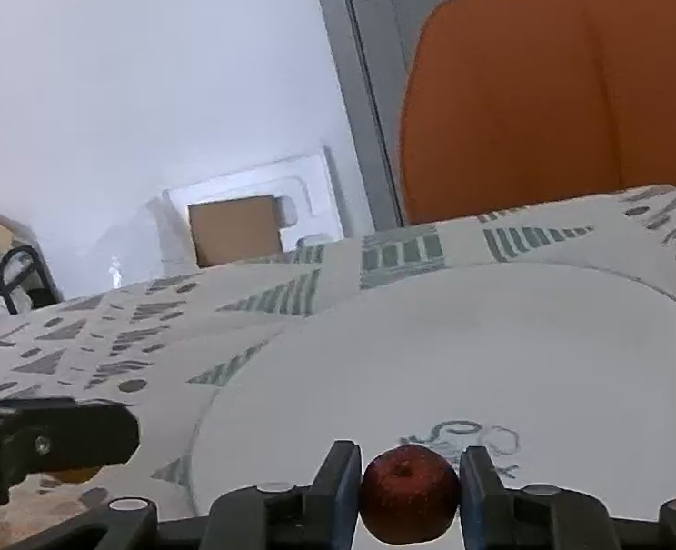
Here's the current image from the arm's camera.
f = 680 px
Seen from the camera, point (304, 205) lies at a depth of 177 centimetres.
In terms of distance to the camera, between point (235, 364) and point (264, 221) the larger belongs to point (264, 221).
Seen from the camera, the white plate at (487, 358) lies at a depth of 31 centimetres.
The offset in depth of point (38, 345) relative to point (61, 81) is -122 centimetres.
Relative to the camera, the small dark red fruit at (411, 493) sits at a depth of 11 centimetres.
